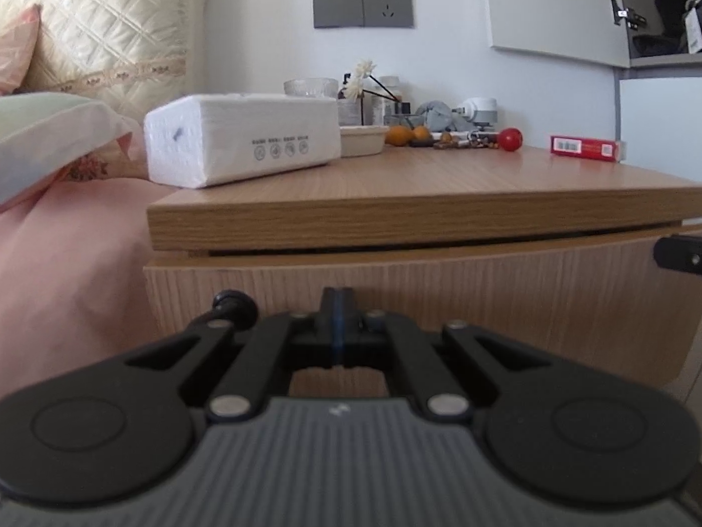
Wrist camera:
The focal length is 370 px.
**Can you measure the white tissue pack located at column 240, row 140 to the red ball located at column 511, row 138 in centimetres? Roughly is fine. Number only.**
32

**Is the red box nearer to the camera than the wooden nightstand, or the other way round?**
wooden nightstand

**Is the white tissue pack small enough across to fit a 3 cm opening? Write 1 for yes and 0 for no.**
0

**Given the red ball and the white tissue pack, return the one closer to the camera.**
white tissue pack

